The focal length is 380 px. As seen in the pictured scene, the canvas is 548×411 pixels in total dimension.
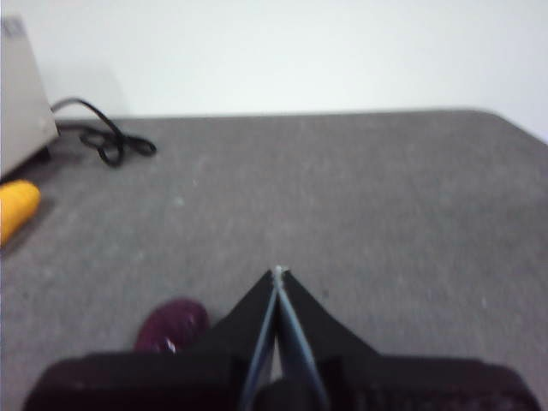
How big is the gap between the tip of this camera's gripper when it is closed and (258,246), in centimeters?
24.4

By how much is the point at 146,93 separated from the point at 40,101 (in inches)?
9.07

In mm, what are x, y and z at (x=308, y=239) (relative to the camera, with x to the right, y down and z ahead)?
(28, 35, 385)

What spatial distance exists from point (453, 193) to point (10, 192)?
19.43 inches

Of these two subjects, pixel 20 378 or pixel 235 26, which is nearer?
pixel 20 378

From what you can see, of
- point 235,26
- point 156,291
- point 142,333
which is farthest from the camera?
point 235,26

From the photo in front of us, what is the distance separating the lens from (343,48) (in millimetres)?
706

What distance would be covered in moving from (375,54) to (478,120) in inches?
8.70

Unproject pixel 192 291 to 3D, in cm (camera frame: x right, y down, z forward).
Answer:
(-7.4, 7.3, 32.2)

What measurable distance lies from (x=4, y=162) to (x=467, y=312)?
0.519 metres

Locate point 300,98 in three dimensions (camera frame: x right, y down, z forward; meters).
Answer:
(0.037, -0.207, 0.751)

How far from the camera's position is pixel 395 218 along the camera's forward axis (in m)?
0.416

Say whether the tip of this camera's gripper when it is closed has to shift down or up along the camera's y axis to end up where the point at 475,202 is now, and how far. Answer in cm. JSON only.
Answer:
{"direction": "up", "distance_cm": 2.8}

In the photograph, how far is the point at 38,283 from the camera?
33.3 centimetres

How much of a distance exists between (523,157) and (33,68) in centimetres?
68.6

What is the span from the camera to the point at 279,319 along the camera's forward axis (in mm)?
115

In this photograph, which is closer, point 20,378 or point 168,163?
point 20,378

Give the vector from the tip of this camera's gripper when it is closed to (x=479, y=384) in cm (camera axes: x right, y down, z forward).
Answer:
(2.8, -0.1, -8.0)

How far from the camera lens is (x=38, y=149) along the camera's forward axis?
55.8cm

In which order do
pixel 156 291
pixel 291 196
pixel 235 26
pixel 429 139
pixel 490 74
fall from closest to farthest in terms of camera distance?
pixel 156 291, pixel 291 196, pixel 429 139, pixel 235 26, pixel 490 74

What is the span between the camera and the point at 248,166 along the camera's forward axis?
1.780 ft

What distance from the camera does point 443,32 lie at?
69.4 centimetres

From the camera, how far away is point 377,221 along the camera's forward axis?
0.411m

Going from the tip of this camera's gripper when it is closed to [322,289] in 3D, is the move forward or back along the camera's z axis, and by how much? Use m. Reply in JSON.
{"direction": "forward", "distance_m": 0.188}

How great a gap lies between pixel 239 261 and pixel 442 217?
22.3 cm

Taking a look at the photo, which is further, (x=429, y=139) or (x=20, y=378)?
(x=429, y=139)

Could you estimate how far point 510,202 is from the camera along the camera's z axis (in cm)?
44.0
